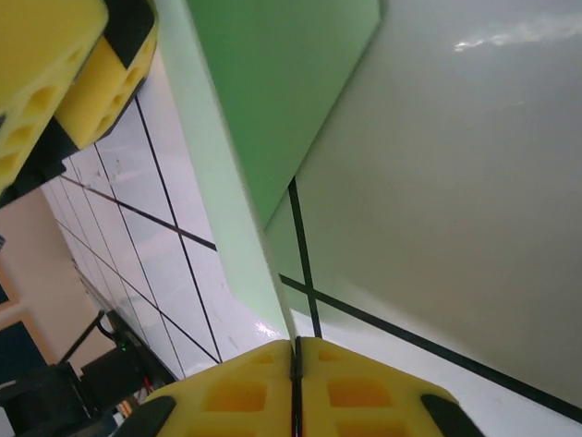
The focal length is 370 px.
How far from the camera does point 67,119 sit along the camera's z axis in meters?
0.138

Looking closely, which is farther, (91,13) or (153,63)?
(153,63)

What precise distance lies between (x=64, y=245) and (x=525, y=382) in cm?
73.2

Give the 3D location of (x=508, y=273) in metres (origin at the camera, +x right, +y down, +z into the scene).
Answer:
(0.043, 0.011, 0.072)

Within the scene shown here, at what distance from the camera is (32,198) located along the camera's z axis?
1.935 ft

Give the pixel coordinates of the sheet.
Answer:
[229, 219]

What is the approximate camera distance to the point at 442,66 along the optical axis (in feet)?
0.216

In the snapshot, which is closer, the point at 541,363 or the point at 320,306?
the point at 541,363

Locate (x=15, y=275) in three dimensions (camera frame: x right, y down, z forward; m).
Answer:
(-0.469, 0.097, 0.611)

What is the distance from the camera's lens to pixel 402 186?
8.2 cm

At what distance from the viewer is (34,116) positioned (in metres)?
0.094

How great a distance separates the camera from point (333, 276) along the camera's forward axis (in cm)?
11.3

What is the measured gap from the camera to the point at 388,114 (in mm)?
77

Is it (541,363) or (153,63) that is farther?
(153,63)

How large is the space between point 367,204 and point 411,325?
3.5 centimetres

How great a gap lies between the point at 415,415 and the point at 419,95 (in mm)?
57

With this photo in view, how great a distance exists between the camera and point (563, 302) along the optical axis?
0.066 m

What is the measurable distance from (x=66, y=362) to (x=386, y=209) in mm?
479
